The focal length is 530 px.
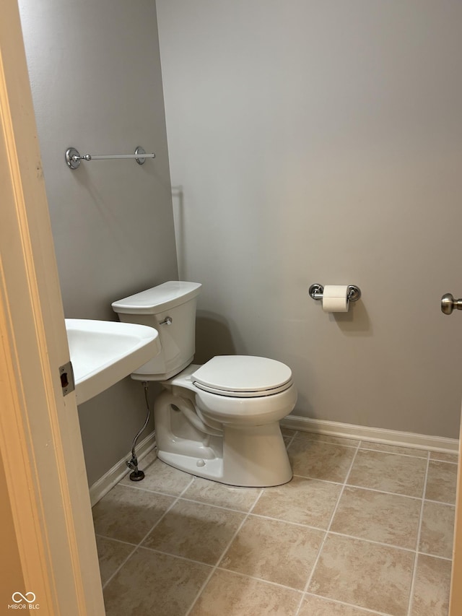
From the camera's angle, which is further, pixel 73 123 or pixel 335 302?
pixel 335 302

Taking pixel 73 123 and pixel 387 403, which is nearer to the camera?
pixel 73 123

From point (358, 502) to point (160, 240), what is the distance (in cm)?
145

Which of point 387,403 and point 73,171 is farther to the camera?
point 387,403

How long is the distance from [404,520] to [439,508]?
0.16 meters

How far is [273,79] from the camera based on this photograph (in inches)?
90.5

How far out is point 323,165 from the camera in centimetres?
230

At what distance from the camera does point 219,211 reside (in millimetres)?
2549

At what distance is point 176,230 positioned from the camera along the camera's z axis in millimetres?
2650

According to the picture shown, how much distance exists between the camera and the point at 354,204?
228 cm

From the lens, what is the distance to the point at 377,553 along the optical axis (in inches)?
70.8

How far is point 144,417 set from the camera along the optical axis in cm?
249

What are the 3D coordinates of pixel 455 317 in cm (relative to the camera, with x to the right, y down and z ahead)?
(94, 4, 221)

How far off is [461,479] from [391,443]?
4.52 feet

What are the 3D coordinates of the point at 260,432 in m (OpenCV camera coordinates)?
(0.12, 0.51, 2.17)

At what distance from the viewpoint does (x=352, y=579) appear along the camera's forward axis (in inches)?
66.6

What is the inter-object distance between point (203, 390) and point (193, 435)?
14.2 inches

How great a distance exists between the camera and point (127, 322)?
7.12ft

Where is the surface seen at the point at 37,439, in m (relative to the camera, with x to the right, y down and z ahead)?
(-0.32, 0.22, 0.88)

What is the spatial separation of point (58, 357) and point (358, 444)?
1903 mm

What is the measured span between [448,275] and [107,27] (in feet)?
5.61
